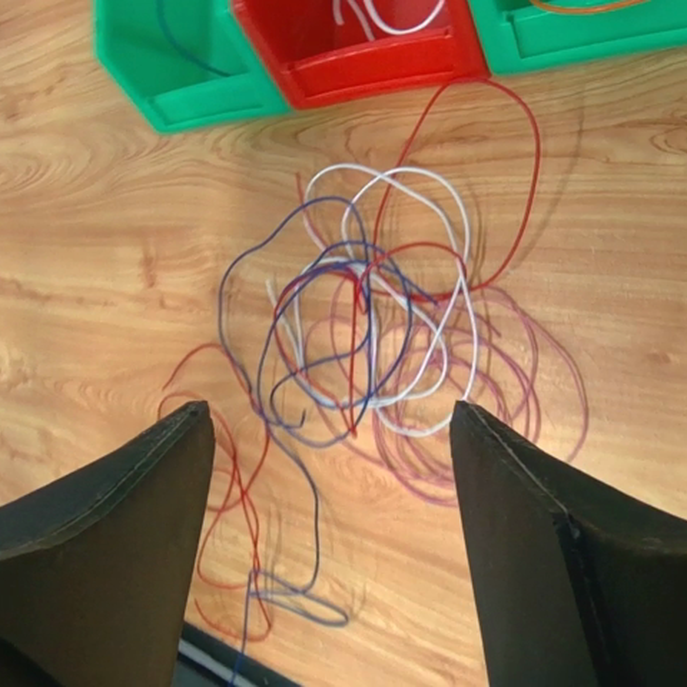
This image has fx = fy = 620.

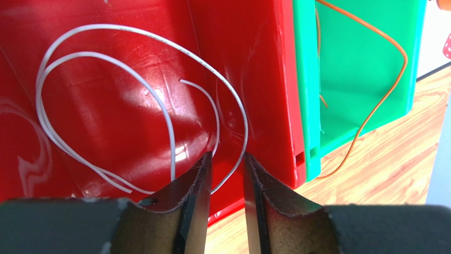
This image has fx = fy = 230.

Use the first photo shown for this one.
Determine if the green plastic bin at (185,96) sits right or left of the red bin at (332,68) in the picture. left
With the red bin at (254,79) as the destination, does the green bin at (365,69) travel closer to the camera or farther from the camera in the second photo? closer
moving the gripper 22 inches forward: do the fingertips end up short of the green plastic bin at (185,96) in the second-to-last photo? nope
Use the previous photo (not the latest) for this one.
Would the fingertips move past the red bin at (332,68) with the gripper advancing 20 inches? yep
